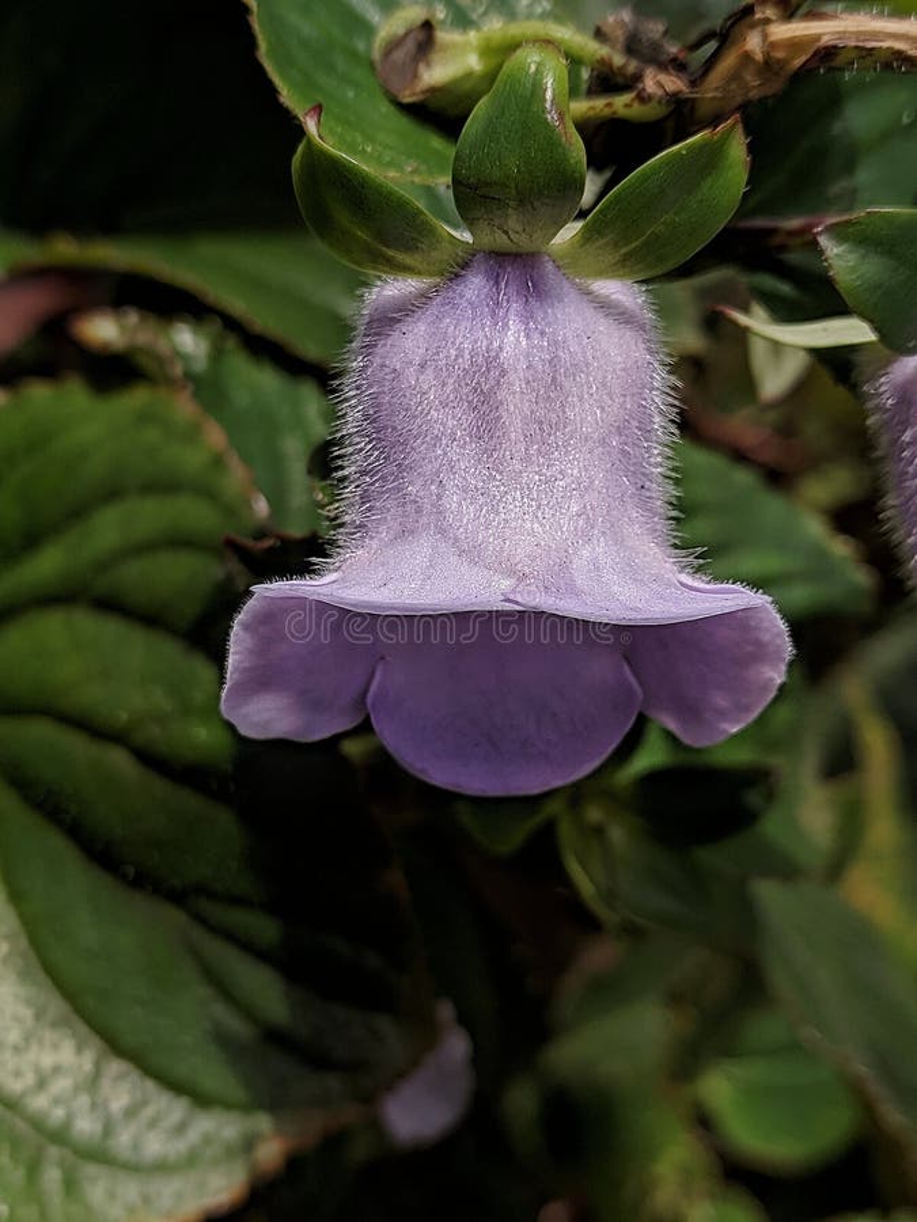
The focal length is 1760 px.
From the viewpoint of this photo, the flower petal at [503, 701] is 12 cm away.
